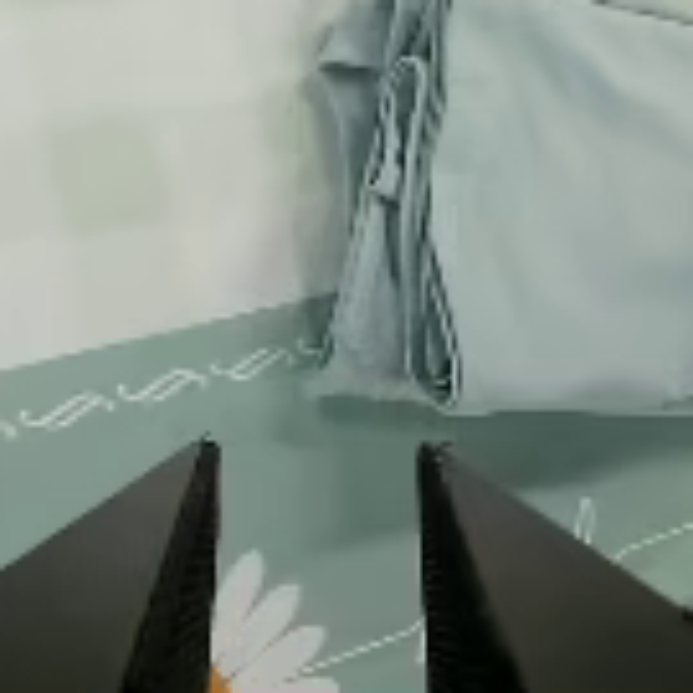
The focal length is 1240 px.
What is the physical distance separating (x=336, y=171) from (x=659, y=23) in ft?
0.52

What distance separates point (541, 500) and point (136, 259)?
189 millimetres

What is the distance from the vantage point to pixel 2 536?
1.331 feet

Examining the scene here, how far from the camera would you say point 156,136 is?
0.43 metres

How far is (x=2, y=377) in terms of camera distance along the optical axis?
1.332 feet

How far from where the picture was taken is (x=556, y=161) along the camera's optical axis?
49.4cm

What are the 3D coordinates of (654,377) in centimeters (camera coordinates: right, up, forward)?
(12.6, -1.3, 50.7)

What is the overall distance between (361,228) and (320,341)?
0.04 metres

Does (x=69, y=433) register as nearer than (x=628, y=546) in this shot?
Yes

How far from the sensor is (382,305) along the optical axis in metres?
0.47

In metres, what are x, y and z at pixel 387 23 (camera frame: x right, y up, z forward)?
(0.016, 0.123, 0.465)

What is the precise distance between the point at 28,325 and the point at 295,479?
0.363ft

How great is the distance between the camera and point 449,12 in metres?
0.46

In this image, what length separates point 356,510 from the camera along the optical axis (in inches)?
18.08

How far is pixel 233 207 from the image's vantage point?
44.0cm

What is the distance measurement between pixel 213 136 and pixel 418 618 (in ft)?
0.64

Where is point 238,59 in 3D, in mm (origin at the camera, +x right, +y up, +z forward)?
(-39, 104, 440)

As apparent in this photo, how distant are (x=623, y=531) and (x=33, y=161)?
27.7 centimetres

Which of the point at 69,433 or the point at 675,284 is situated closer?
the point at 69,433

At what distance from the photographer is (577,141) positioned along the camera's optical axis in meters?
0.50
